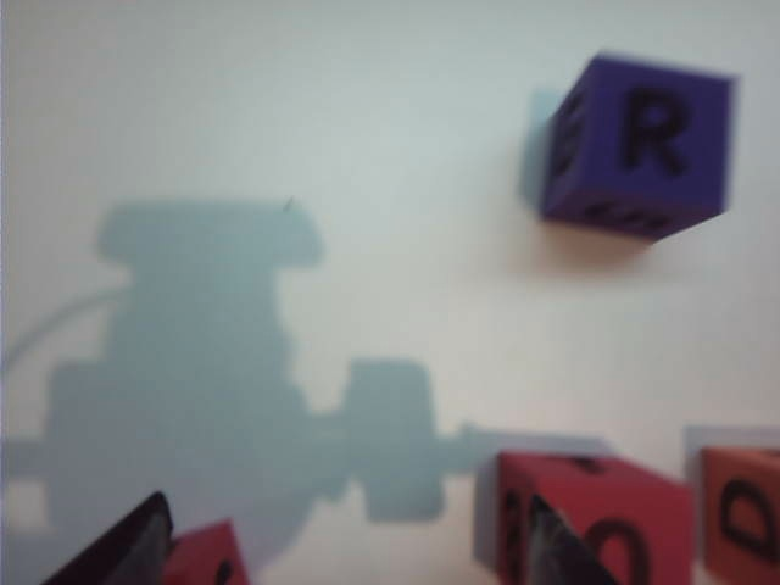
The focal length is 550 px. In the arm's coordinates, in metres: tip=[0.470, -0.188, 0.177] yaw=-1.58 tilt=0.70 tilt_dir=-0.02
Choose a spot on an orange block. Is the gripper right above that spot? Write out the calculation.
Orange block: at (740, 475)
Spot straight below the gripper: (371, 452)
Error right in the picture ~ 0.135 m
Error up in the picture ~ -0.004 m
Picture right, in the arm's axes = (cos(yaw), sin(yaw)) = (cos(-1.58), sin(-1.58)) = (-0.009, -1.000)
Picture up, in the arm's axes = (-sin(yaw), cos(yaw)) = (1.000, -0.009)
Move = error right * picture right + error up * picture up = 0.135 * (-0.009, -1.000) + (-0.004) * (1.000, -0.009) = (-0.005, -0.135) m
Target = tip + move = (0.470, -0.188) + (-0.005, -0.135) = (0.465, -0.323) m
Distance to move = sqrt((-0.005)**2 + (-0.135)**2) = 0.135 m
Lined up (within 0.02 m)? 0.135 >= 0.02, so no
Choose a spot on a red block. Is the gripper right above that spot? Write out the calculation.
Red block: at (629, 512)
Spot straight below the gripper: (371, 452)
Error right in the picture ~ 0.082 m
Error up in the picture ~ -0.012 m
Picture right, in the arm's axes = (cos(yaw), sin(yaw)) = (cos(-1.58), sin(-1.58)) = (-0.009, -1.000)
Picture up, in the arm's axes = (-sin(yaw), cos(yaw)) = (1.000, -0.009)
Move = error right * picture right + error up * picture up = 0.082 * (-0.009, -1.000) + (-0.012) * (1.000, -0.009) = (-0.013, -0.082) m
Target = tip + move = (0.470, -0.188) + (-0.013, -0.082) = (0.457, -0.270) m
Distance to move = sqrt((-0.013)**2 + (-0.082)**2) = 0.083 m
Lined up (within 0.02 m)? 0.083 >= 0.02, so no
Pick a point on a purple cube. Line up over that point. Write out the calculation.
Purple cube: at (640, 131)
Spot straight below the gripper: (371, 452)
Error right in the picture ~ 0.089 m
Error up in the picture ~ 0.111 m
Picture right, in the arm's axes = (cos(yaw), sin(yaw)) = (cos(-1.58), sin(-1.58)) = (-0.009, -1.000)
Picture up, in the arm's axes = (-sin(yaw), cos(yaw)) = (1.000, -0.009)
Move = error right * picture right + error up * picture up = 0.089 * (-0.009, -1.000) + 0.111 * (1.000, -0.009) = (0.110, -0.090) m
Target = tip + move = (0.470, -0.188) + (0.110, -0.090) = (0.580, -0.278) m
Distance to move = sqrt(0.110**2 + (-0.090)**2) = 0.142 m
Lined up already (within 0.02 m)? 0.142 >= 0.02, so no
